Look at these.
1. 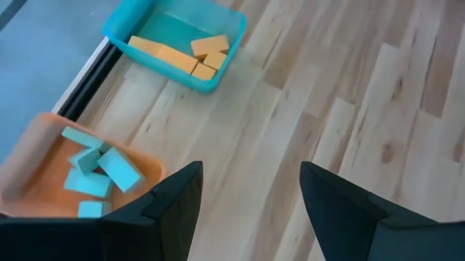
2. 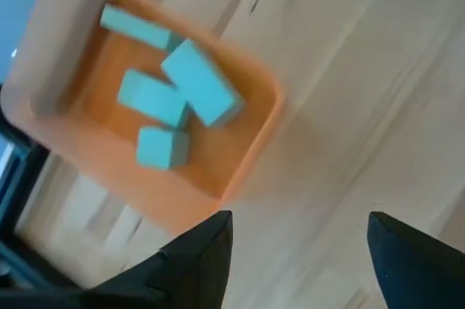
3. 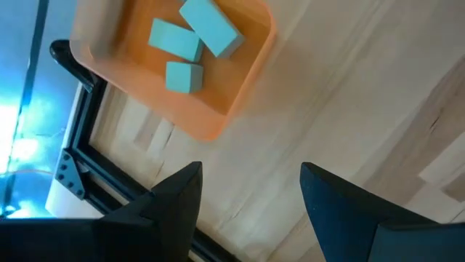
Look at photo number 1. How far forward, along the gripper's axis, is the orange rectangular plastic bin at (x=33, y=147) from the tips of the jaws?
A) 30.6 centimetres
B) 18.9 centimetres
B
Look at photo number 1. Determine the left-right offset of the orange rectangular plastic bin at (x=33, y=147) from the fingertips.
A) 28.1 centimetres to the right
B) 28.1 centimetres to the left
B
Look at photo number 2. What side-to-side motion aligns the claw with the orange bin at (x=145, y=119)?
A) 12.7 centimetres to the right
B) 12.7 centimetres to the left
B
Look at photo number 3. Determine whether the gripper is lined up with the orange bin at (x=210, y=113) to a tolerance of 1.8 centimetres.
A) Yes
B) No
B
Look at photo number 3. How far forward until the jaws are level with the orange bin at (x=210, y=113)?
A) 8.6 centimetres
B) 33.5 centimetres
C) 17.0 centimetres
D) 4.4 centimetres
C
